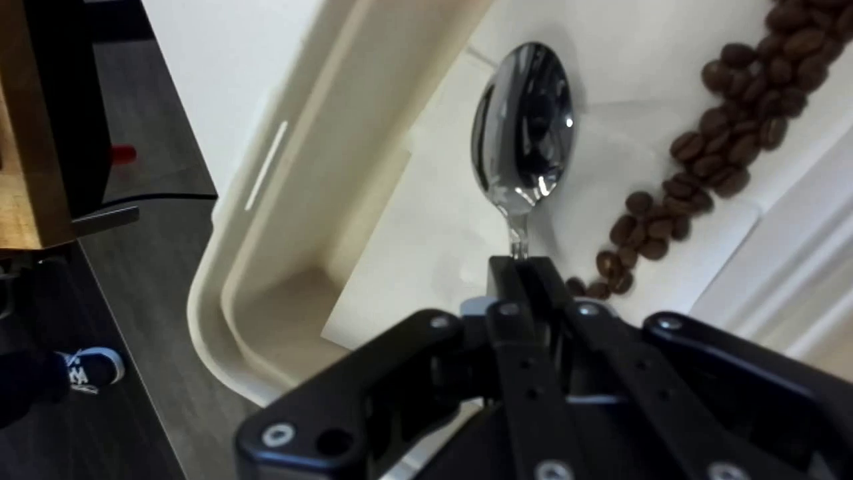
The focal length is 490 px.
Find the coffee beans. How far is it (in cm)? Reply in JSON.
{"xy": [726, 136], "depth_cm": 16.5}
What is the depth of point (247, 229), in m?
0.177
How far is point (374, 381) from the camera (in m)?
0.098
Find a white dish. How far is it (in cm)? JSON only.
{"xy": [334, 153], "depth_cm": 17.7}
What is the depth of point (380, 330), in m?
0.211
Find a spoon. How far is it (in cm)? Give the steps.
Location: (522, 127)
Edges: (506, 223), (539, 42)
Size in pixels = √((539 - 506)² + (223 - 42)²) = 184 px
True size ≈ 5.9 cm
Depth = focal length × true size / size in pixels = 490 × 5.9 / 184 = 15.7 cm
